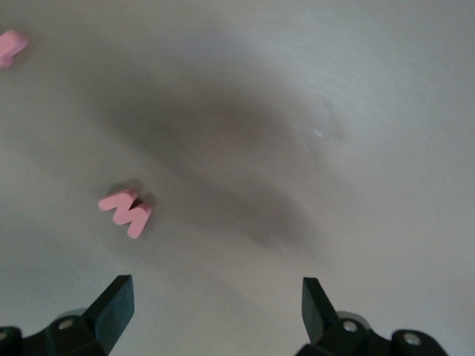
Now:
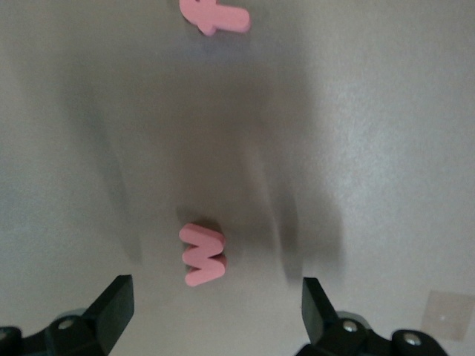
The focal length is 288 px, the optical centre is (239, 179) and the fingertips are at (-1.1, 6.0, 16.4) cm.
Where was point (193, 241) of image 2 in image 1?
[112, 206]
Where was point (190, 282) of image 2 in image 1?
[134, 235]
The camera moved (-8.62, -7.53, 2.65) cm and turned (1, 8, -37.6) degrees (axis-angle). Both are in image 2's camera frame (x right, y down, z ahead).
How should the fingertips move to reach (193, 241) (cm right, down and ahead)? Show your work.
Match in image 1: (112, 206)
Lens distortion: small
Corrected for the turn = (112, 206) rotated by (-1, -8, 37.6) degrees = (73, 110)
Shift in y = 110 - 241 = -131 px
Pixels from centre = 110 - 179 = -69 px
Depth = (focal length × move down - pixels from centre × move ahead) / shift = (288 × (-7.53) - (-69) × 2.65) / (-131) = (-2168.64 - (-182.85)) / (-131) = -1985.79 / (-131) = 15.2 cm
Right of the camera = (x - centre x) × depth / focal length = (193 - 239) × 15.2 / 288 = -2.4 cm
Down from the camera = (y - centre y) × depth / focal length = (241 - 179) × 15.2 / 288 = 3.3 cm
Offset = (right, down, depth) - fingertips = (-2.4, 3.3, 15.2) - (-1.1, 6.0, 16.4) = (-1.3, -2.7, -1.2) cm
If I closed now, would that point be between the fingertips? no
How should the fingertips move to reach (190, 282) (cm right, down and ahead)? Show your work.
Match in image 1: (134, 235)
Lens distortion: small
Corrected for the turn = (134, 235) rotated by (-1, -8, 37.6) degrees = (73, 149)
Shift in y = 149 - 282 = -133 px
Pixels from centre = 149 - 179 = -30 px
Depth = (focal length × move down - pixels from centre × move ahead) / shift = (288 × (-7.53) - (-30) × 2.65) / (-133) = (-2168.64 - (-79.5)) / (-133) = -2089.14 / (-133) = 15.7 cm
Right of the camera = (x - centre x) × depth / focal length = (190 - 239) × 15.7 / 288 = -2.7 cm
Down from the camera = (y - centre y) × depth / focal length = (282 - 179) × 15.7 / 288 = 5.6 cm
Offset = (right, down, depth) - fingertips = (-2.7, 5.6, 15.7) - (-1.1, 6.0, 16.4) = (-1.6, -0.4, -0.7) cm
If I closed now, would that point be between the fingertips? yes
